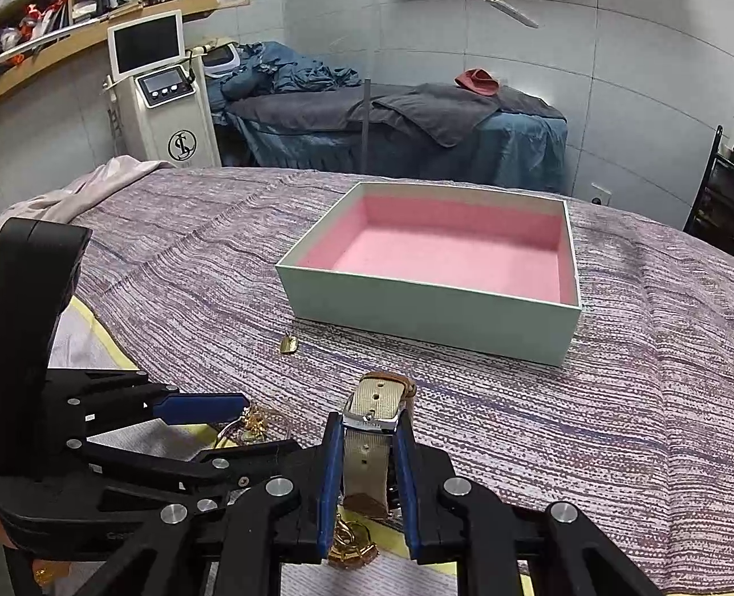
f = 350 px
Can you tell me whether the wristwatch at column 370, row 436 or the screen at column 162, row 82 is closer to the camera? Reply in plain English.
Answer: Between the screen at column 162, row 82 and the wristwatch at column 370, row 436, the nearer to the camera turns out to be the wristwatch.
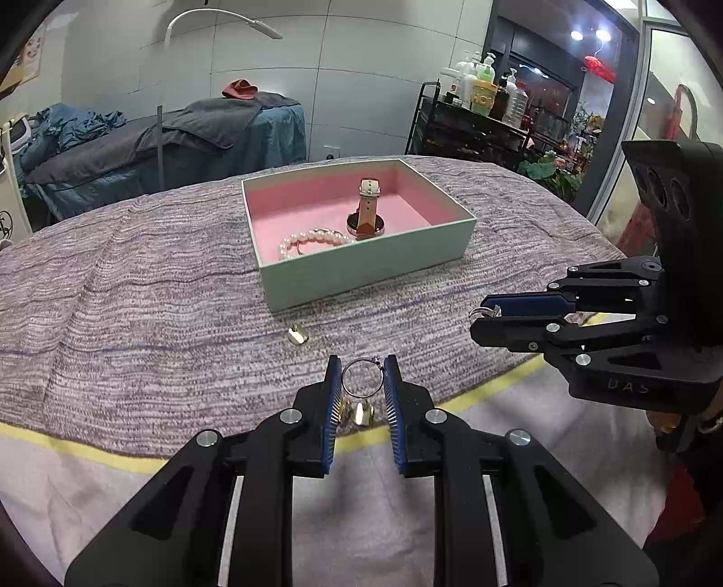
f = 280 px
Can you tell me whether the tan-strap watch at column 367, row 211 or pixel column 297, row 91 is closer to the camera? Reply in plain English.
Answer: Between pixel column 297, row 91 and the tan-strap watch at column 367, row 211, the nearer to the camera turns out to be the tan-strap watch at column 367, row 211.
